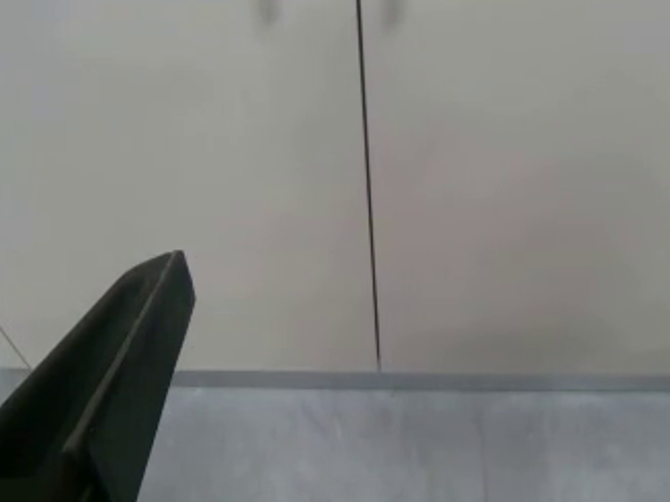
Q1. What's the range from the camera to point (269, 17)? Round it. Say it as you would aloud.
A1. Forty-two centimetres.

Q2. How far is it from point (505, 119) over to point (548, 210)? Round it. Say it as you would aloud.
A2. Nine centimetres.

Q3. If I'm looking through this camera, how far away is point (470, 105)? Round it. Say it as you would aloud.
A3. Forty-five centimetres.

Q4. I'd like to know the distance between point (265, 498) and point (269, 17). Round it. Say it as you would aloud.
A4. Forty-nine centimetres.

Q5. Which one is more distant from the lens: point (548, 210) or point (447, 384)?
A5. Point (447, 384).

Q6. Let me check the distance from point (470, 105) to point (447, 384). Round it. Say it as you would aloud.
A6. Forty-one centimetres.

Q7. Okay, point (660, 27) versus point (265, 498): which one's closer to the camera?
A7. Point (660, 27).

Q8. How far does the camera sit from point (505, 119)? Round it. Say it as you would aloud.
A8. Forty-six centimetres.

